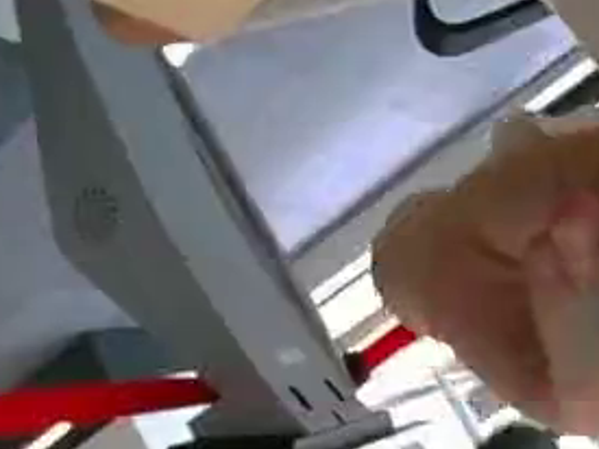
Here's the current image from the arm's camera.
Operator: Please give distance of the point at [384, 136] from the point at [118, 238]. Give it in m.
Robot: about 1.868 m
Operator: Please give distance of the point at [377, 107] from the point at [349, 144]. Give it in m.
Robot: about 0.203 m
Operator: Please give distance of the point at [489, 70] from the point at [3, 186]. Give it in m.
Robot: about 1.602 m
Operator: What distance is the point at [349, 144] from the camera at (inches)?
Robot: about 124.9 in
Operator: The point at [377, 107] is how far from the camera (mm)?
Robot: about 3017 mm
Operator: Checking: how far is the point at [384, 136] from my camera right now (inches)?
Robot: about 128.3 in
